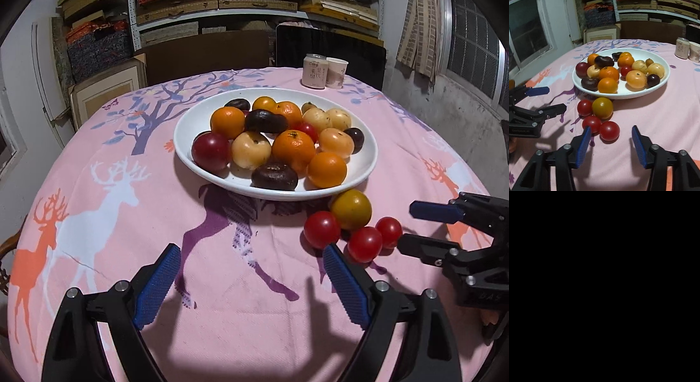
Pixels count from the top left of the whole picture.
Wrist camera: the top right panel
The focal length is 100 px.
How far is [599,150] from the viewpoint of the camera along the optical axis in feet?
0.428

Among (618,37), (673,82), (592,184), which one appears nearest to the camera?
(592,184)

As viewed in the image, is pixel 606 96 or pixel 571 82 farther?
pixel 571 82

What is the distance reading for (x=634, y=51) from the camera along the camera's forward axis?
12.56 inches

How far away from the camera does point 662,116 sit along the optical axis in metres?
0.150

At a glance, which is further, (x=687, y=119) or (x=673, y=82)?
(x=673, y=82)

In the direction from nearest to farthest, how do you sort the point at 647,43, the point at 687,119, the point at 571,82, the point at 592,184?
1. the point at 592,184
2. the point at 687,119
3. the point at 571,82
4. the point at 647,43

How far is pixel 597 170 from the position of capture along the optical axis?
0.107m

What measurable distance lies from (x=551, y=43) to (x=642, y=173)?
1623mm

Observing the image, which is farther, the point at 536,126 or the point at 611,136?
the point at 611,136

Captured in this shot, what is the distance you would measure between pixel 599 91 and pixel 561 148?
0.129m

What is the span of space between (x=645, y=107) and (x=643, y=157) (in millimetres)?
122

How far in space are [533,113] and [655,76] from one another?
22.0 cm

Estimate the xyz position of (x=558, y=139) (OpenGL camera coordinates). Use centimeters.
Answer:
(-8.5, -7.7, -15.5)

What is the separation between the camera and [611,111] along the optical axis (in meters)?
0.163

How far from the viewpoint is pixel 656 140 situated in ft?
0.396

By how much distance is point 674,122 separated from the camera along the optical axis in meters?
0.133

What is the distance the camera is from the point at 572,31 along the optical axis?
1322mm

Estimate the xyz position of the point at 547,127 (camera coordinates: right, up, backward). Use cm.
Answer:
(-12.2, -6.5, -17.8)

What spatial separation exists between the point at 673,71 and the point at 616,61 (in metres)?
0.192

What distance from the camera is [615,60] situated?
0.318m

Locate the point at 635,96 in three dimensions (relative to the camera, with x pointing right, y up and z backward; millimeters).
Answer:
(52, -2, -162)

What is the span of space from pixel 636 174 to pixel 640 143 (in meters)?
0.056
